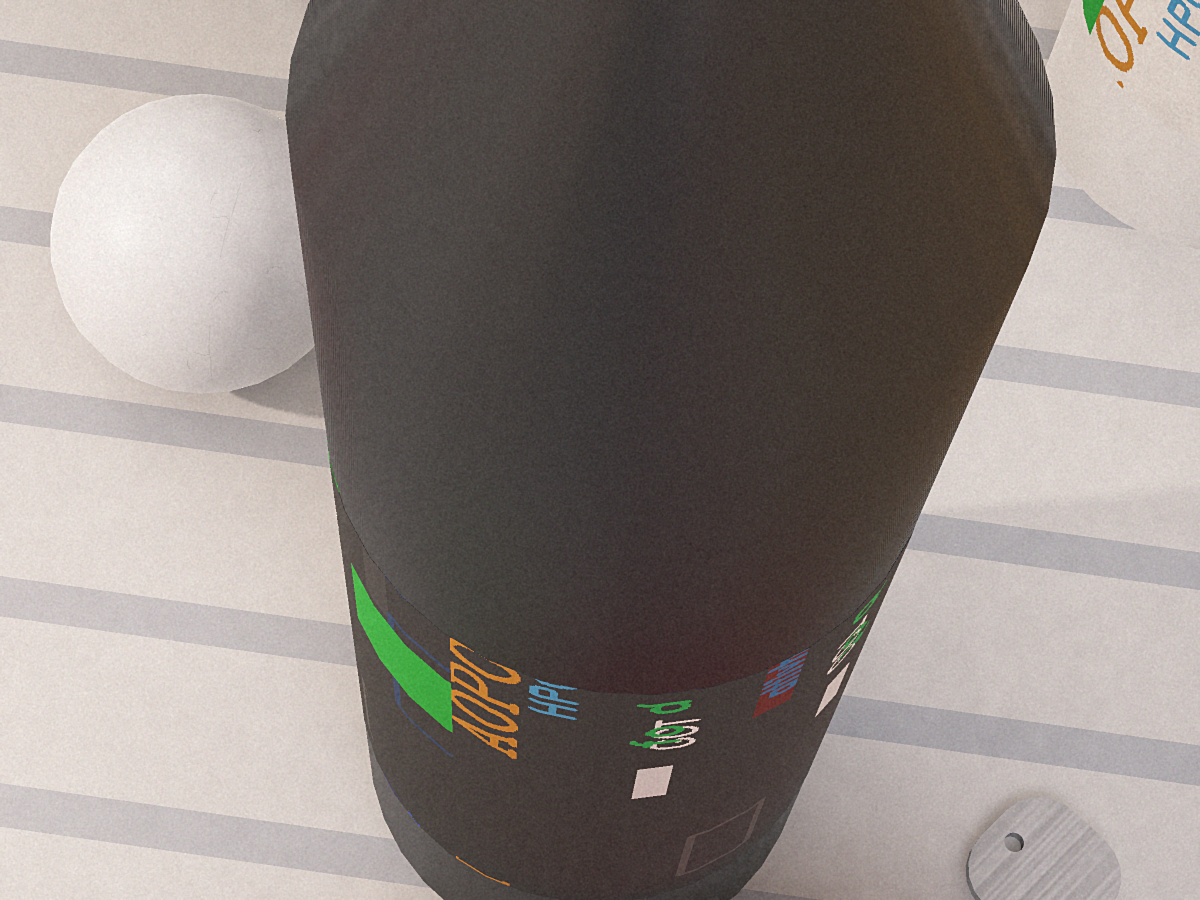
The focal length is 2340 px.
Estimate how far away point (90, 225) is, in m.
0.461
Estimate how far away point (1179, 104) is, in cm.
49.2
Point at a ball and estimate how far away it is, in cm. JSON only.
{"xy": [186, 245], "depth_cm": 45.5}
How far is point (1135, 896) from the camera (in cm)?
46.9
